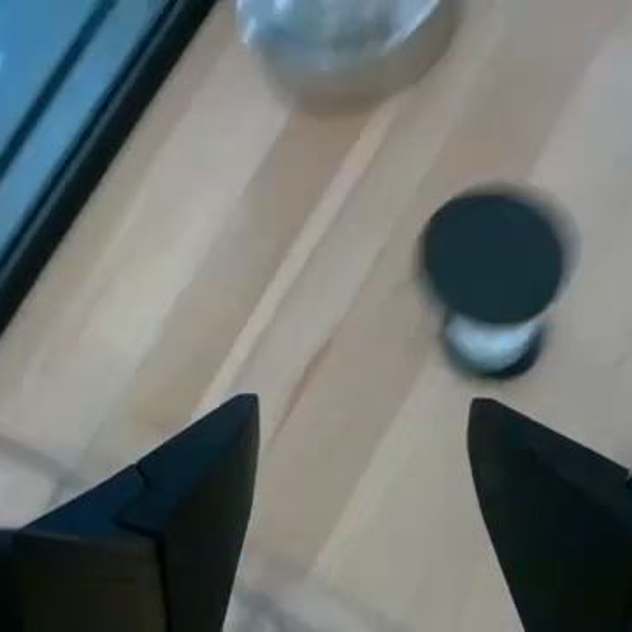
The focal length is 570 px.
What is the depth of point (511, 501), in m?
0.086
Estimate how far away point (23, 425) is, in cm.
33.2
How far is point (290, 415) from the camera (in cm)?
28.6
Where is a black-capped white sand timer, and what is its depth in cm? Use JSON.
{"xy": [494, 280], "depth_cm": 17.4}
